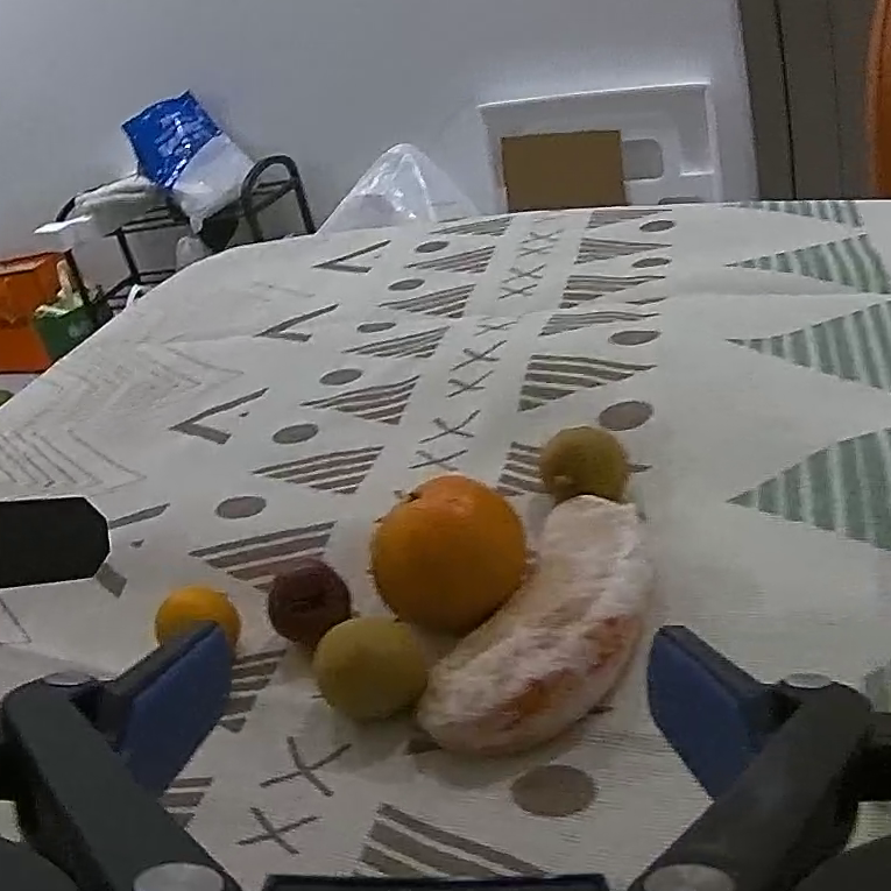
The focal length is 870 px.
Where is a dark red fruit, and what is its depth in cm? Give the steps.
Pixel: (310, 603)
Endpoints: (275, 629), (339, 575)
Apparent size = √((339 − 275)² + (629 − 575)²) = 84 px
Actual size ≈ 2.4 cm
Distance from the camera = focal length × actual size ÷ apparent size = 870 × 2.4 ÷ 84 = 24.9 cm
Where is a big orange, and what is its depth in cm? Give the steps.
Pixel: (450, 553)
Endpoints: (401, 501), (496, 610)
Apparent size = √((496 − 401)² + (610 − 501)²) = 145 px
Actual size ≈ 3.8 cm
Distance from the camera = focal length × actual size ÷ apparent size = 870 × 3.8 ÷ 145 = 22.8 cm
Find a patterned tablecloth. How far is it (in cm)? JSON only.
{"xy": [820, 312], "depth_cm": 32.3}
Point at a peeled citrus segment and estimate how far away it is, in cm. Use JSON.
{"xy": [541, 638], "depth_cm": 20.3}
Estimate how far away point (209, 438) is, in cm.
35.2
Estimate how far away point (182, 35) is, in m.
1.810
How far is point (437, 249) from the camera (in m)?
0.479
